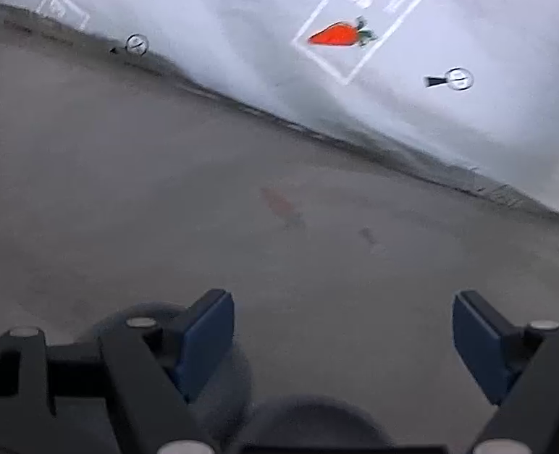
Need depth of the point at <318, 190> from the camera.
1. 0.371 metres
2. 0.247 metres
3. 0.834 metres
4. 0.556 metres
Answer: 4
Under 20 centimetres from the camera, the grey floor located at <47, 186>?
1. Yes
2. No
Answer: 2
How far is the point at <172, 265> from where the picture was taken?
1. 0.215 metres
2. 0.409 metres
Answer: 2
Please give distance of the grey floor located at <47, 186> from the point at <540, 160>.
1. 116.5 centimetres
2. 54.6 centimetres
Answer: 2
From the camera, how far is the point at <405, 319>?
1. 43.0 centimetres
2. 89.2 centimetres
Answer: 1
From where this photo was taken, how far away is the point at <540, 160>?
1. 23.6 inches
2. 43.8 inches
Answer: 1
